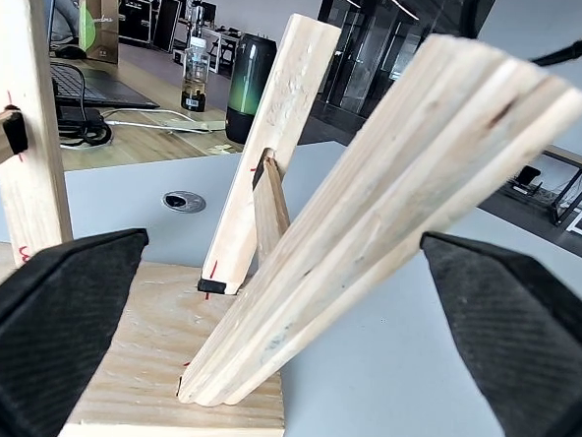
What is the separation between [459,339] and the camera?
7.8 cm

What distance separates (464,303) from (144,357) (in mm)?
204

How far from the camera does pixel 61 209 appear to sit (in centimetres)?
15.5

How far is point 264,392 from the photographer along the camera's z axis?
0.201 meters

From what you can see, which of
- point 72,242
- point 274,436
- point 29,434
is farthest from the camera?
point 274,436

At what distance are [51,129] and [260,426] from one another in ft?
0.692

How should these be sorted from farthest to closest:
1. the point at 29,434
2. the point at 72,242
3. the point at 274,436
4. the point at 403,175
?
the point at 274,436 > the point at 403,175 > the point at 72,242 > the point at 29,434

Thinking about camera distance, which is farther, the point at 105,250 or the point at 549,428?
the point at 105,250

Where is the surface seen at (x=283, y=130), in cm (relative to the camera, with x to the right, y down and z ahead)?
(-0.5, -6.0, 20.5)

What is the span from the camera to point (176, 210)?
416 millimetres

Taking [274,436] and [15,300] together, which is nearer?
[15,300]

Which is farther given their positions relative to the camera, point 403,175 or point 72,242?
point 403,175

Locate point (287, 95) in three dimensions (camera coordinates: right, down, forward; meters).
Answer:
(-0.002, -0.078, 0.195)

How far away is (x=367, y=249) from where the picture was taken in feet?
0.337

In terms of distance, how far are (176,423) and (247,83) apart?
631mm

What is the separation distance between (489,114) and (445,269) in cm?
4.3

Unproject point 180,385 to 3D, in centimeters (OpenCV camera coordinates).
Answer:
(-7.2, 10.9, 18.8)

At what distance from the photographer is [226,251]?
0.793ft

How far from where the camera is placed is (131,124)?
0.667 m

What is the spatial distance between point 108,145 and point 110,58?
0.710 m

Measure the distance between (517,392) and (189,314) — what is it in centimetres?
22.7

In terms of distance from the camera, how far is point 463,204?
9.5 centimetres

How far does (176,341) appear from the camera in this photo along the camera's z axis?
0.713 feet
